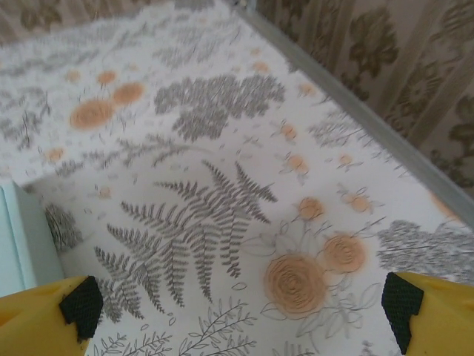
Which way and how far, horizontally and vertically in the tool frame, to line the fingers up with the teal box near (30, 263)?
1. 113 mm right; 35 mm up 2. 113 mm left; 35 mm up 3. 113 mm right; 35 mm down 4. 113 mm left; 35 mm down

4

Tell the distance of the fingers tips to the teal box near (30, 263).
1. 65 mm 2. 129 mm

2

